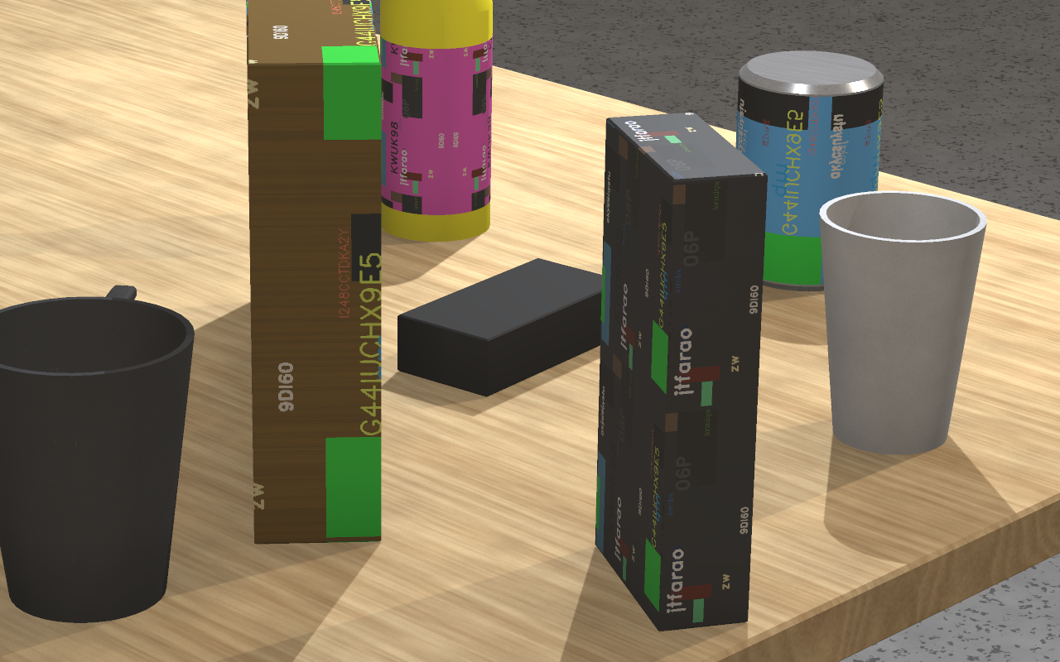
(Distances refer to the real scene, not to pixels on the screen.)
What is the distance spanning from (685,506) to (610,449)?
68mm

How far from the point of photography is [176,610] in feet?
4.06

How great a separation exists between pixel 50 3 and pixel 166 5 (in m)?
0.08

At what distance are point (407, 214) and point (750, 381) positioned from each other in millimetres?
503

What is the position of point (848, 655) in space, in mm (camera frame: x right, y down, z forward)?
(129, 132, 1271)

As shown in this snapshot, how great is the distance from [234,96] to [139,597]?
745 millimetres

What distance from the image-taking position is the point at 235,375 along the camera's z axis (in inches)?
58.31

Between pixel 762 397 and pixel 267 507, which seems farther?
pixel 762 397

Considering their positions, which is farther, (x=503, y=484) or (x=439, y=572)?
(x=503, y=484)

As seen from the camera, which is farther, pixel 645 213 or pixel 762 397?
pixel 762 397

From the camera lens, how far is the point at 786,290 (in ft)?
5.28

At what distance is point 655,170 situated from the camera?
1181 mm

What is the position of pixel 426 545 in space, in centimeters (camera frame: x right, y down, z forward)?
(-4.3, 8.9, 129.9)

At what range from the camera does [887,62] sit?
467.3cm

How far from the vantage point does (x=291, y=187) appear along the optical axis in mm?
1245

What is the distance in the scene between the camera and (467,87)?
1.65m

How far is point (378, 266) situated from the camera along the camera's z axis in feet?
4.13

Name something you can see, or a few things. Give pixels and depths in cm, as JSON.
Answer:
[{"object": "box", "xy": [679, 366], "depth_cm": 118.8}]
